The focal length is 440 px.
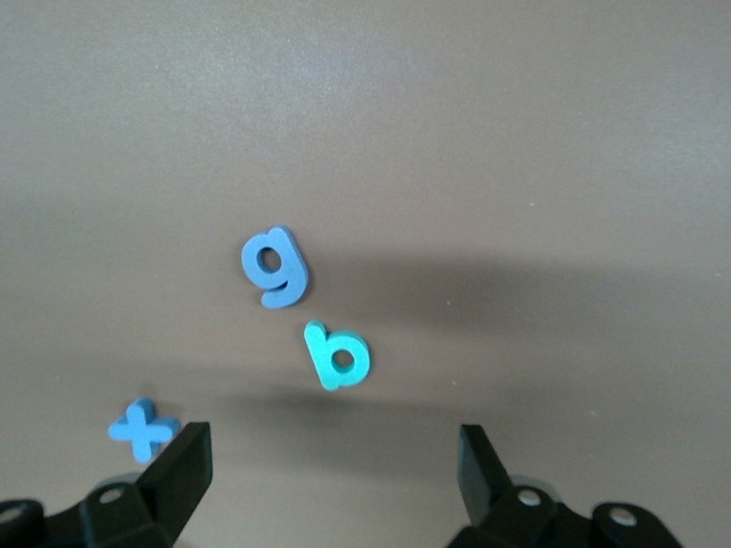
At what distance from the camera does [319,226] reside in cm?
19.4

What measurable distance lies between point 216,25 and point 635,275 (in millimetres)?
209

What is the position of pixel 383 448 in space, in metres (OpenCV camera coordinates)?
(0.007, 0.085, 0.217)

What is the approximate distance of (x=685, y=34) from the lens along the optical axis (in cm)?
17.7

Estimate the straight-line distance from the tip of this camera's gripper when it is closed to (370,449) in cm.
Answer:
6.0

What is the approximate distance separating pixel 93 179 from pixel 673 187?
0.824 ft

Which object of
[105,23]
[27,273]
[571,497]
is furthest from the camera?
[571,497]

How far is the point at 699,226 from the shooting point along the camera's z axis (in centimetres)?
19.3

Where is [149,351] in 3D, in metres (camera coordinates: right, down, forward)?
(-0.103, 0.035, 0.206)

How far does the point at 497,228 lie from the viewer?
19.4 cm

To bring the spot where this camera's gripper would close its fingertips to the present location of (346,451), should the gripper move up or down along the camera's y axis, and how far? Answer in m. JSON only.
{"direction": "down", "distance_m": 0.027}

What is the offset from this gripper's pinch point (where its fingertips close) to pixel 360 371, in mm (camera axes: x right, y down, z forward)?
(7, -16, 37)

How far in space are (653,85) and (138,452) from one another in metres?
0.281

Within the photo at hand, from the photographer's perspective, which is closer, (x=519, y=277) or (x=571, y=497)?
(x=519, y=277)

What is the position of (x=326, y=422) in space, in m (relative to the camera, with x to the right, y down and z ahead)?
(-0.020, 0.071, 0.214)

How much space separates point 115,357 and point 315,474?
0.111 metres

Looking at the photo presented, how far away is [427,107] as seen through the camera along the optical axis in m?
0.183

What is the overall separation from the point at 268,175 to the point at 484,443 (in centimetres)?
13.4

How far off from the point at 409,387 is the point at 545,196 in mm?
106

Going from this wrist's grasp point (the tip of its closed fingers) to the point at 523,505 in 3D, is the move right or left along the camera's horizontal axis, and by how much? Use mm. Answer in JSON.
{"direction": "right", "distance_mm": 47}

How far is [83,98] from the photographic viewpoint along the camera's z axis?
0.598 ft

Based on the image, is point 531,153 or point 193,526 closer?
point 531,153

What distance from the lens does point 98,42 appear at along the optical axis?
178 millimetres

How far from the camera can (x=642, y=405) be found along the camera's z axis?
0.695ft

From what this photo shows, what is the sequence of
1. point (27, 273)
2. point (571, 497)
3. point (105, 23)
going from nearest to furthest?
point (105, 23)
point (27, 273)
point (571, 497)

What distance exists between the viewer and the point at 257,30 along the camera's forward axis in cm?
17.7

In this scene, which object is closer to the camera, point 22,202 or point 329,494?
point 22,202
